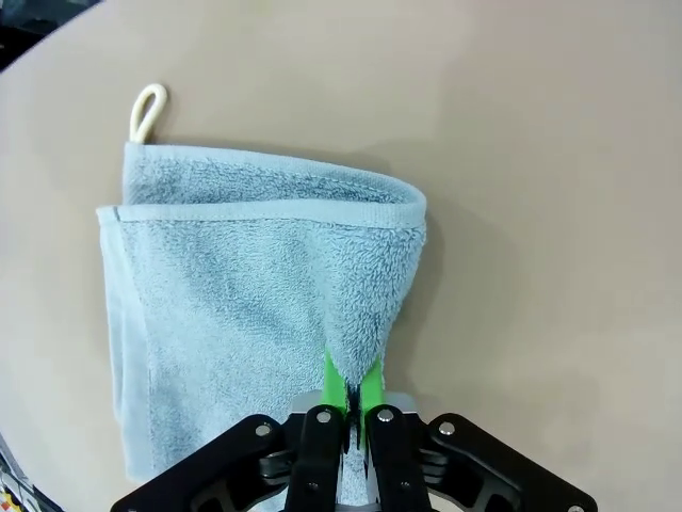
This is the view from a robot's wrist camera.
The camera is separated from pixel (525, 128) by 0.128 m.
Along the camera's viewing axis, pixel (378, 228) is 0.127 m out.
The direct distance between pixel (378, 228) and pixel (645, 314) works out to 0.126 m.
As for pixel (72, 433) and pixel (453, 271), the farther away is pixel (72, 433).
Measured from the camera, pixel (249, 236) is 0.153 m away.
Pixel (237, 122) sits 0.160 m from the camera.
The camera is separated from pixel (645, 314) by 0.132 m.
